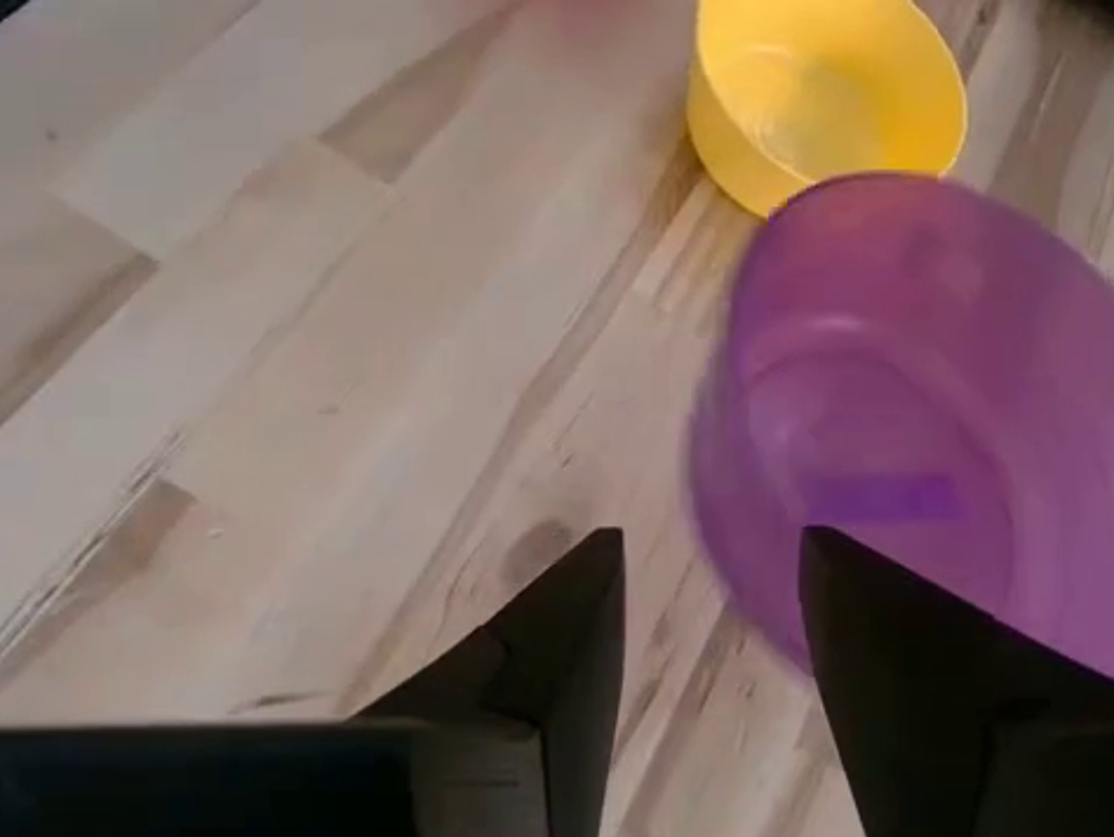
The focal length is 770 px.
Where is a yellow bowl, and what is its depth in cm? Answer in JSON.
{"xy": [828, 92], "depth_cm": 35.6}
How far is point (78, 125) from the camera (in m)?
0.255
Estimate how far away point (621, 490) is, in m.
0.275
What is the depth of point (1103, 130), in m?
0.418
